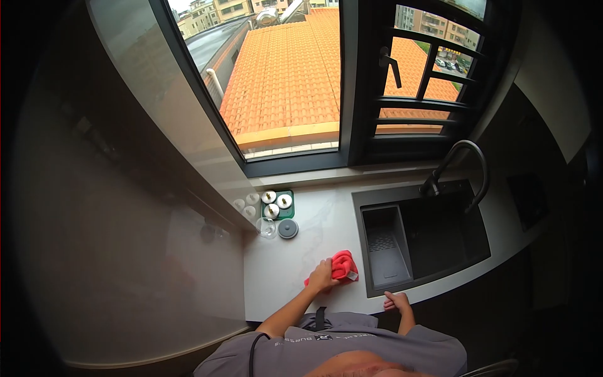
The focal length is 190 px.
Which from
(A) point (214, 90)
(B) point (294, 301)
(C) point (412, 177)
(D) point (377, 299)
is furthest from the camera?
(A) point (214, 90)

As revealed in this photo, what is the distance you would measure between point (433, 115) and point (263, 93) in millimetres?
4646

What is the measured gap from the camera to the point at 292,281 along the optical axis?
0.71 metres

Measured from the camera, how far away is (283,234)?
80.3 centimetres

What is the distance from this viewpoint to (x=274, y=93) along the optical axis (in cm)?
474.9

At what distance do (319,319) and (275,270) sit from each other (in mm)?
340

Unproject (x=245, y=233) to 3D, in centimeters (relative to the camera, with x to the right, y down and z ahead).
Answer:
(-26.2, 18.5, 80.9)

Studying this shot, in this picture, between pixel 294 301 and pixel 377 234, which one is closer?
pixel 294 301

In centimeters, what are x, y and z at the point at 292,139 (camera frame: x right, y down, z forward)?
(-28.9, -121.5, 434.6)

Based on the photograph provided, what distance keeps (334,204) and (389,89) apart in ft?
16.93

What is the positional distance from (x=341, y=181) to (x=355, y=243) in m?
0.29

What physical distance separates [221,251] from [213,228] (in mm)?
111

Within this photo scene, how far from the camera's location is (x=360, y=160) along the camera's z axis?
84.5 cm

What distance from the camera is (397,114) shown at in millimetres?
3945

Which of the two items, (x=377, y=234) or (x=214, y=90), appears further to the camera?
(x=214, y=90)

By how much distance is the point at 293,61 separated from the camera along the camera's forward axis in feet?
18.43

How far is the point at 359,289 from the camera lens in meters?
0.68

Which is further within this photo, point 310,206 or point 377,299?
point 310,206

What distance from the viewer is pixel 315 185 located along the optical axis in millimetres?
889

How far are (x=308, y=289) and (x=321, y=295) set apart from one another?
0.17 metres

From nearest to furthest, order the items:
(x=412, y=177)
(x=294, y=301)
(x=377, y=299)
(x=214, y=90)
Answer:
(x=294, y=301) → (x=377, y=299) → (x=412, y=177) → (x=214, y=90)

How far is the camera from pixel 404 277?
2.299ft

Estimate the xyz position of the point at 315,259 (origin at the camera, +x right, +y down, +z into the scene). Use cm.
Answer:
(4.3, 27.7, 75.4)
